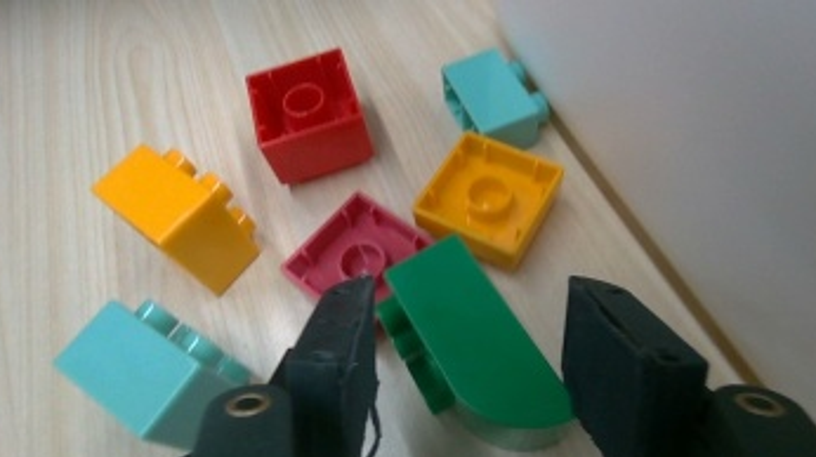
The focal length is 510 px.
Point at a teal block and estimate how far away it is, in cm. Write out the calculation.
Pixel: (140, 361)
Edge pixels: (113, 415), (187, 327)
Span in the image = sqrt((187 - 113)^2 + (415 - 327)^2) = 115 px
True span: about 2.6 cm
Distance from the camera = focal length * true span / span in the image = 510 * 2.6 / 115 = 11.5 cm
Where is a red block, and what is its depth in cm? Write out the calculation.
Pixel: (314, 140)
Edge pixels: (291, 65), (324, 173)
Span in the image = sqrt((324 - 291)^2 + (173 - 65)^2) = 113 px
True span: about 3.5 cm
Distance from the camera = focal length * true span / span in the image = 510 * 3.5 / 113 = 15.8 cm
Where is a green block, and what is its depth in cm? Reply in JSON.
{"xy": [442, 342], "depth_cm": 9.7}
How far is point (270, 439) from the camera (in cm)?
6.2
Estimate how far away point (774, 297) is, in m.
0.100
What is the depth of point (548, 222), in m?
0.151
